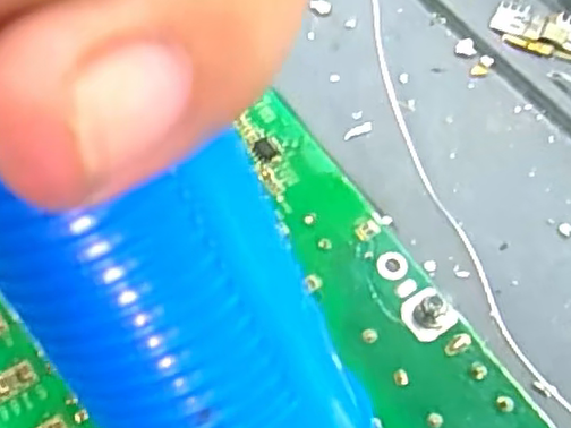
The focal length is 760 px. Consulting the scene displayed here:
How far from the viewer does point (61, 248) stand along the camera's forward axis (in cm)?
6.1

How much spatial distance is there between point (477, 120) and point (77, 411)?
5.53 inches

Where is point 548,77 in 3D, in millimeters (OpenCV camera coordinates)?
(79, -41, 232)

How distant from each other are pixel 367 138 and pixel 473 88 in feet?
0.124

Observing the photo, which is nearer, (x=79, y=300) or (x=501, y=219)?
(x=79, y=300)

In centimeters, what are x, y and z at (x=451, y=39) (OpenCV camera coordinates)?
(5.1, -5.4, 23.7)

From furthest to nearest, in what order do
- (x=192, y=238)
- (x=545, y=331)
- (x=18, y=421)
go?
(x=545, y=331) → (x=18, y=421) → (x=192, y=238)

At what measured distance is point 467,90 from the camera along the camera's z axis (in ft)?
0.749

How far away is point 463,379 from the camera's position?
0.496 feet

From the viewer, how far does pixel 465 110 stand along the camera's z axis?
0.224 meters

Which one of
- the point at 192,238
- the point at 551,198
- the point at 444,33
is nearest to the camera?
the point at 192,238

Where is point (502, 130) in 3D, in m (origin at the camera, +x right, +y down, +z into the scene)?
(0.062, -0.024, 0.221)

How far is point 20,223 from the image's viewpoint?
2.37 inches

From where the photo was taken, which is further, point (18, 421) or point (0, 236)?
point (18, 421)

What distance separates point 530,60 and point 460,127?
1.38 inches

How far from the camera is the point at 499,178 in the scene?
212mm

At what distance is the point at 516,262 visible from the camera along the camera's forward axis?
19.9 centimetres

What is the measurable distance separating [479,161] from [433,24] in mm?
52

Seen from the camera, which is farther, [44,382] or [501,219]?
[501,219]

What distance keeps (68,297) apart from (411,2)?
203mm

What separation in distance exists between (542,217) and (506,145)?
25 millimetres

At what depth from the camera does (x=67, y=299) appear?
0.066m

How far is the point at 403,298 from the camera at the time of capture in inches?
6.24
